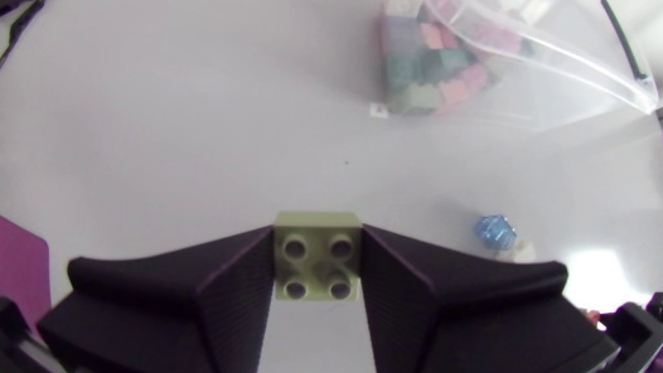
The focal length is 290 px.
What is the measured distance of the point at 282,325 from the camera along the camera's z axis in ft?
0.77

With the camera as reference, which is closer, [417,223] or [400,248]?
[400,248]

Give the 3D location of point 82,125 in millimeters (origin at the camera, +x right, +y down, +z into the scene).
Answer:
(-286, -61, 231)

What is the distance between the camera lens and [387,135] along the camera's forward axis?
268 millimetres

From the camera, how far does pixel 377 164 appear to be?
263 millimetres

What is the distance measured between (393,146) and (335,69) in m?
0.10

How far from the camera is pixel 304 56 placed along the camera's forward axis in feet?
0.89

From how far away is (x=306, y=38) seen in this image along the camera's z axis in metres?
0.27

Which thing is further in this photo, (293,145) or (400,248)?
(293,145)

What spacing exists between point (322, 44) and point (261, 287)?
0.26 meters

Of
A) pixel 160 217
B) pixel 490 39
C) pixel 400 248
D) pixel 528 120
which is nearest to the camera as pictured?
pixel 400 248

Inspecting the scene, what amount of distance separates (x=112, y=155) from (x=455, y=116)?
1.204 ft

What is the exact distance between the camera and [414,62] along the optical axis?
24.5 cm

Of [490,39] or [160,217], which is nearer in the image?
[490,39]

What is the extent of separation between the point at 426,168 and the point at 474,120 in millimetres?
86

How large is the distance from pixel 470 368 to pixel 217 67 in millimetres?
303

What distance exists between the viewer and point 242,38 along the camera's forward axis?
265 millimetres

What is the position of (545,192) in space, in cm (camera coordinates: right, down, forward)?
(26.6, 1.5, 28.4)

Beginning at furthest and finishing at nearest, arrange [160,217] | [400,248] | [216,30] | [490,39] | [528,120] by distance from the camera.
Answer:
[528,120] > [216,30] > [160,217] > [490,39] > [400,248]

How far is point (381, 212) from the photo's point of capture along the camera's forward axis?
258 mm

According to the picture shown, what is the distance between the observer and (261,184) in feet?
0.82

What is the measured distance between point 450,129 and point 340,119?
4.62 inches

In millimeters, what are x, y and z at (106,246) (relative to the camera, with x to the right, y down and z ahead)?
(-226, 69, 221)
